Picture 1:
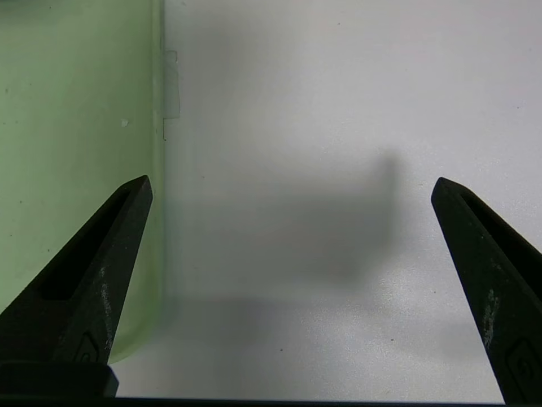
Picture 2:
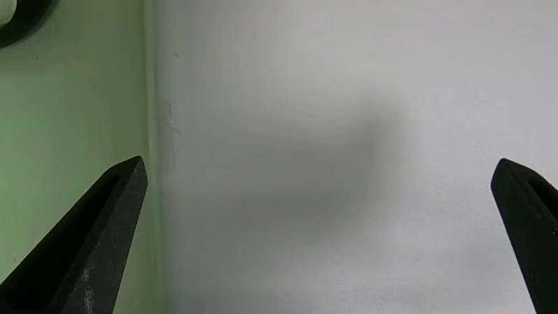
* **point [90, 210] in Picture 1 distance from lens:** 16.8 cm.
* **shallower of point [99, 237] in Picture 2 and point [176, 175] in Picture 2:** Point [99, 237] in Picture 2.
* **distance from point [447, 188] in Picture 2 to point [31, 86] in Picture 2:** 19.2 cm.
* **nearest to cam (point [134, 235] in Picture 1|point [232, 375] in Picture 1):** Point [134, 235] in Picture 1.
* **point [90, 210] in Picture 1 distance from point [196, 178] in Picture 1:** 5.2 cm.
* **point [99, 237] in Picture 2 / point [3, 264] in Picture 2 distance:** 14.7 cm.
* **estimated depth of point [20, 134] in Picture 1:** 16.9 cm.
